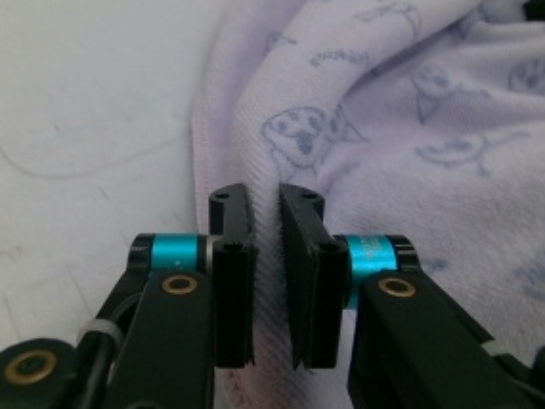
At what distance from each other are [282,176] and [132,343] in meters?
0.078

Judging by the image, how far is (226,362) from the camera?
8.3 centimetres

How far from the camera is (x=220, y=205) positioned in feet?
0.317

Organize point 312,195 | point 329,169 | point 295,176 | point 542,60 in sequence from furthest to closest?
point 542,60 → point 329,169 → point 295,176 → point 312,195

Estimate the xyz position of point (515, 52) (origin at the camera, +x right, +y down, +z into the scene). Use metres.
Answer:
(0.117, -0.074, 0.215)

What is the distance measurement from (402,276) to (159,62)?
160mm

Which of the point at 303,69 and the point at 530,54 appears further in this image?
the point at 530,54

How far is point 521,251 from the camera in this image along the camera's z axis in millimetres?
130

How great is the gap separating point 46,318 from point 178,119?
0.094 m

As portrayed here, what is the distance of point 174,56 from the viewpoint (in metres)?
0.196

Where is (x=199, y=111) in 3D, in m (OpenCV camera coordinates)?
(-0.030, -0.038, 0.166)

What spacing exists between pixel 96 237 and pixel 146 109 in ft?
0.213

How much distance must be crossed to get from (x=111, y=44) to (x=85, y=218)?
0.102 m

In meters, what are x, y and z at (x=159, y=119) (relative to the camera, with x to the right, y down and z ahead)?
(-0.047, -0.036, 0.170)

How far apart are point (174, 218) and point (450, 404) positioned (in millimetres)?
108

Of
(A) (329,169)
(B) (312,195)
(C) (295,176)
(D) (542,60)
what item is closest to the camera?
(B) (312,195)

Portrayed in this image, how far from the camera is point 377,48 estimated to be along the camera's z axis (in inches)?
7.23

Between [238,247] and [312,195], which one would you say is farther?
[312,195]

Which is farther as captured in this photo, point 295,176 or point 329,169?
point 329,169

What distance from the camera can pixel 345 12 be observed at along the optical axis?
192 millimetres

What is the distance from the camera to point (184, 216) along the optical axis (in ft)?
0.468

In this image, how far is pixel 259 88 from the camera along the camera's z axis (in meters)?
0.152

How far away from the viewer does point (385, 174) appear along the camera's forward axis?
0.159 metres
